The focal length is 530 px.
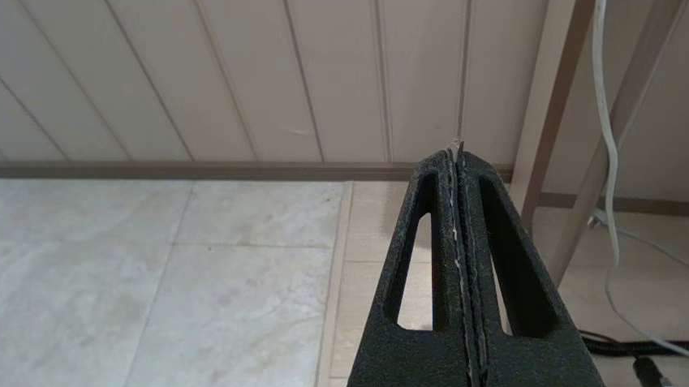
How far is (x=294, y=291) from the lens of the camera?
0.885m

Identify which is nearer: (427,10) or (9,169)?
(427,10)

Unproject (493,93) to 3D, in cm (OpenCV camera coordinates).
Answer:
(23.7, -15.8, 80.2)

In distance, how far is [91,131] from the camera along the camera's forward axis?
0.979m

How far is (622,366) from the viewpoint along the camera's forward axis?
2.427 ft

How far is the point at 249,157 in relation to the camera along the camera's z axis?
0.999 metres

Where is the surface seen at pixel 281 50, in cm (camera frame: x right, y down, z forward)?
(-9.0, -21.1, 78.6)

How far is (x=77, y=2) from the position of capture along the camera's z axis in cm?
75.2

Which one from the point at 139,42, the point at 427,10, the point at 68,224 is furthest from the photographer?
the point at 68,224

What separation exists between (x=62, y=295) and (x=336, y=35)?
63.7 cm

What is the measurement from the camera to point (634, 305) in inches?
31.09

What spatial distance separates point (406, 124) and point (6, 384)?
2.443ft

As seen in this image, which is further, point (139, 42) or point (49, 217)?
point (49, 217)

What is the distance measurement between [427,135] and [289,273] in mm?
334

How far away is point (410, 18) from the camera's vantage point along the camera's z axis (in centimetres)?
71.1

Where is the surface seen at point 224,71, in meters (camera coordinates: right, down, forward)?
(-0.181, -0.188, 0.831)

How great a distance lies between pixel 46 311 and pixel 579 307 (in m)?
0.877

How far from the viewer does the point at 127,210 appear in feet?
3.344

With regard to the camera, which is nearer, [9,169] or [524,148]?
[524,148]

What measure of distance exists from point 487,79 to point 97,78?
2.000 ft

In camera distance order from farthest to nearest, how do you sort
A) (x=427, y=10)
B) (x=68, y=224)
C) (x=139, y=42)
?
1. (x=68, y=224)
2. (x=139, y=42)
3. (x=427, y=10)

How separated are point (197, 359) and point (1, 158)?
1.924 ft

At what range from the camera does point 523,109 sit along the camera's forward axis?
818mm
